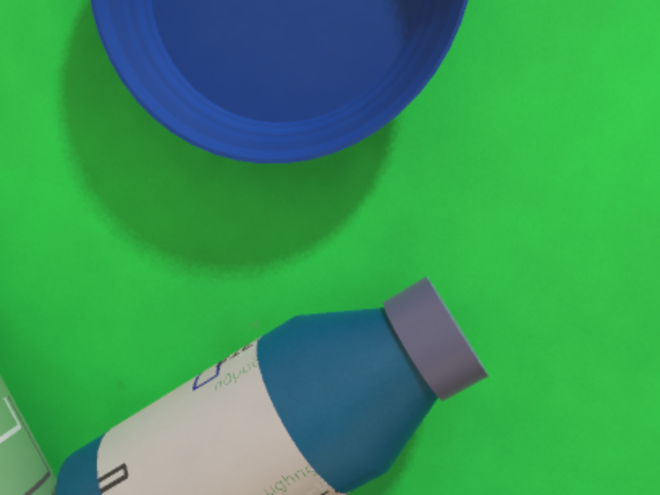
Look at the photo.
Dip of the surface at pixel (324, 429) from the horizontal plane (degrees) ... 0 deg
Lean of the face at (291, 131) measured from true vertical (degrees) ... 34 deg
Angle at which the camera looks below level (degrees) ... 83 deg
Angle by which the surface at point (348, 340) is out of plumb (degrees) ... 38 deg
